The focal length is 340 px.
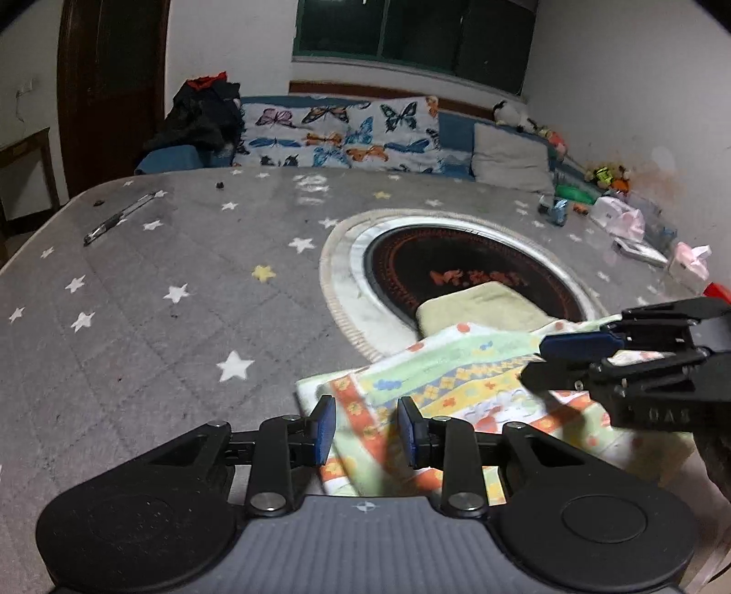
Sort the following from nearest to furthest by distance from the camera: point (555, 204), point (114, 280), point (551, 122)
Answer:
point (114, 280)
point (555, 204)
point (551, 122)

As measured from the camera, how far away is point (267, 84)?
1585 mm

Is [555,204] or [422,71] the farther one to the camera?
[422,71]

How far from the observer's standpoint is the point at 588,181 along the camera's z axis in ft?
5.822

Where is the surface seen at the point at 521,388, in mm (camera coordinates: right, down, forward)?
(90, 39, 182)

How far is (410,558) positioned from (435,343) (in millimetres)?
160

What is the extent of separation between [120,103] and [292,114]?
1.186 meters

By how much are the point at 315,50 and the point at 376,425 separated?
2.826 meters

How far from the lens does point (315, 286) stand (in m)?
0.274

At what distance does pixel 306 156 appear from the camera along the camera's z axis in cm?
156.1

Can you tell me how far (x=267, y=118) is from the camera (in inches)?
60.17

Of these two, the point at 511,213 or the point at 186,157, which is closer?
the point at 511,213

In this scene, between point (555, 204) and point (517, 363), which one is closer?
point (517, 363)

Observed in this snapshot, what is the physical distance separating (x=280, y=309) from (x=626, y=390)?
0.225 metres

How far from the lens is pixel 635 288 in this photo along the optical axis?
1.236ft

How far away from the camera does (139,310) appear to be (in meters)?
0.222

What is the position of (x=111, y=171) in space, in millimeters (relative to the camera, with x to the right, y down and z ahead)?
(-1711, -1000, 1623)

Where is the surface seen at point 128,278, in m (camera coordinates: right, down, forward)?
(-0.216, -0.038, 0.250)

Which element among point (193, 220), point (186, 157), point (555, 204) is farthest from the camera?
point (186, 157)

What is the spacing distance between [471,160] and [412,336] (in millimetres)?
2085

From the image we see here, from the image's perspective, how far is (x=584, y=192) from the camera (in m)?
1.752

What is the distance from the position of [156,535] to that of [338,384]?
132mm

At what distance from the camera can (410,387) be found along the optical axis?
0.176m
